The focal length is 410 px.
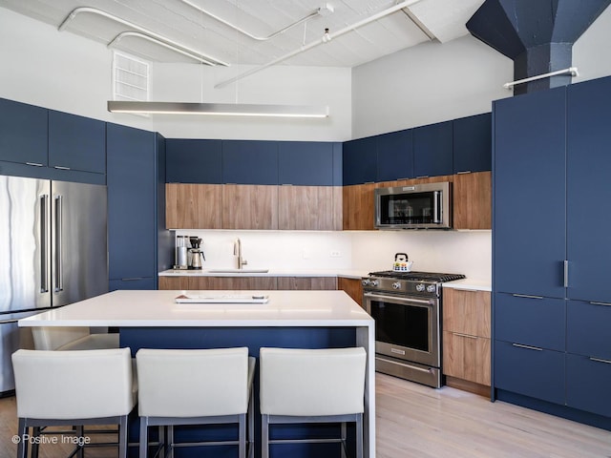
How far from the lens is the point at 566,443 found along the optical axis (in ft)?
8.64

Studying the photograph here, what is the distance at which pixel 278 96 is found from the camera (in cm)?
512

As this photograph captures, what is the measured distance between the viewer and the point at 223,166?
4.85 metres

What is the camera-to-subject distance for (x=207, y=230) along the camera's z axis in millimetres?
5145

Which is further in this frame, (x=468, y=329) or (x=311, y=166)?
(x=311, y=166)

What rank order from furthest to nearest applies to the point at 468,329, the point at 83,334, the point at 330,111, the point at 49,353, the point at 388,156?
the point at 330,111
the point at 388,156
the point at 468,329
the point at 83,334
the point at 49,353

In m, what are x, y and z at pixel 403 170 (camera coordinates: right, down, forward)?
(1.02, -0.61, 4.24)

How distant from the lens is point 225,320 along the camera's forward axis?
2.03 meters

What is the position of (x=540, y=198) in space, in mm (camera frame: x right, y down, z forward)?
(1773, -227, 3064)

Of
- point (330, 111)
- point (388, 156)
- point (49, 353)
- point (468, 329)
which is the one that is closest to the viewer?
point (49, 353)

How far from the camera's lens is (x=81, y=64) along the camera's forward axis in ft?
14.2

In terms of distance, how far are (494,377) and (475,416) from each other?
42 centimetres

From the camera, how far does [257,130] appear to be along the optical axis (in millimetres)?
5133

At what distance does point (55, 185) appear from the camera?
3.64m

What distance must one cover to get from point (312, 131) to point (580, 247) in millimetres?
3229

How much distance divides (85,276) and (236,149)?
2.13 meters

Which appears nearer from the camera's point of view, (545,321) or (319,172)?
(545,321)

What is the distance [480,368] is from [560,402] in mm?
593

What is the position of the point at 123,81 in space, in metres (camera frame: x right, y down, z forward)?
(-2.10, -1.71, 4.70)

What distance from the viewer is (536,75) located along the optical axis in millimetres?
3291

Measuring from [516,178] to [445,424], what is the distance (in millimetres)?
1929

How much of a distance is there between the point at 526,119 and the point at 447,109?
3.99ft
